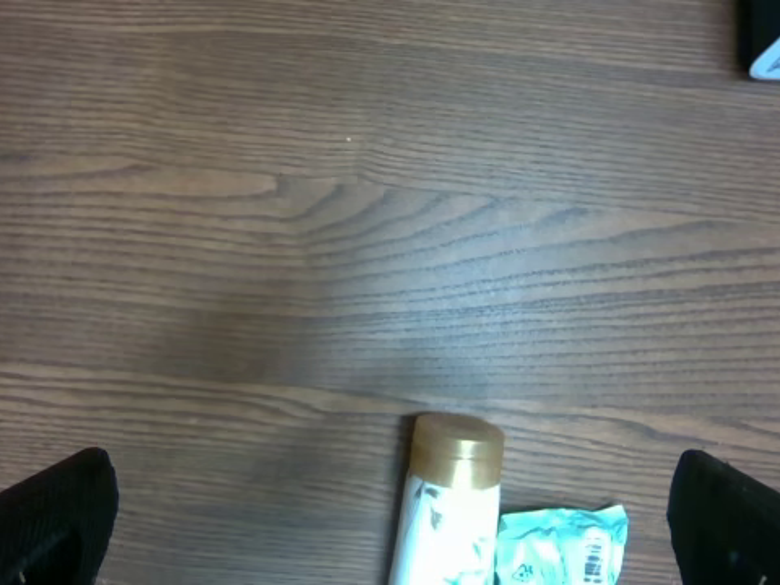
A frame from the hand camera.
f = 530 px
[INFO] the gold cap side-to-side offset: 3.6 cm right
